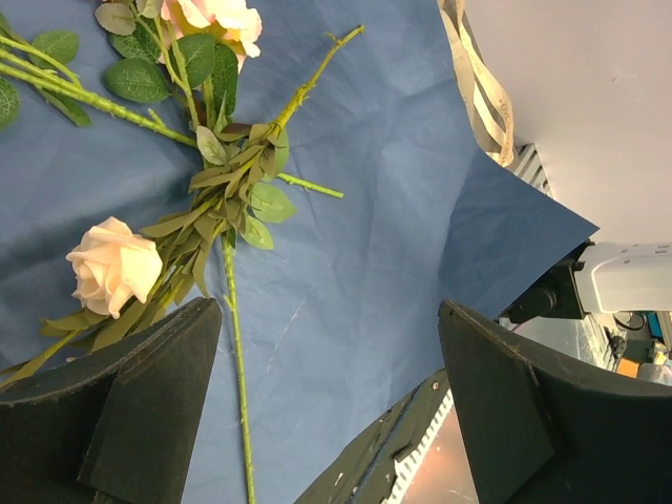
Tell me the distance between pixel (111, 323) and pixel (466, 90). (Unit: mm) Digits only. 481
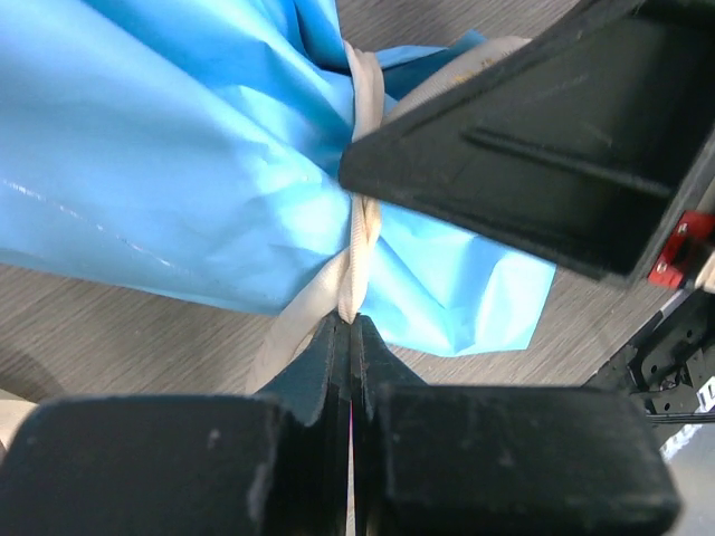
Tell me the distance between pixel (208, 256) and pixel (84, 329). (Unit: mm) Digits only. 76
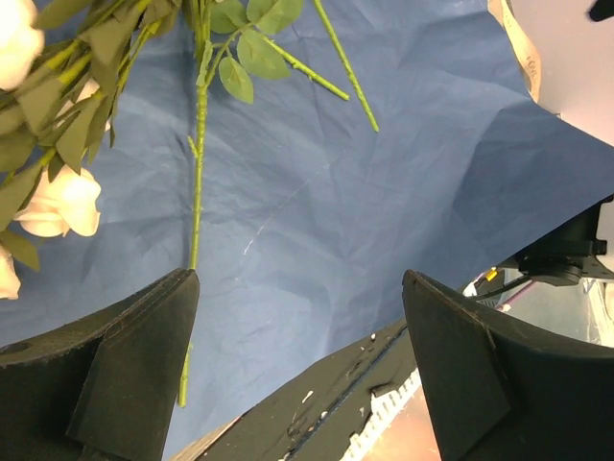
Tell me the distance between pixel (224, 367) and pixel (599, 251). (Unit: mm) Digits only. 330
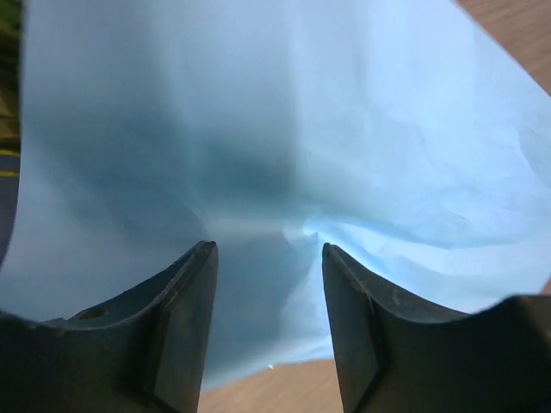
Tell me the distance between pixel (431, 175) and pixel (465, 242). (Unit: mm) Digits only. 69
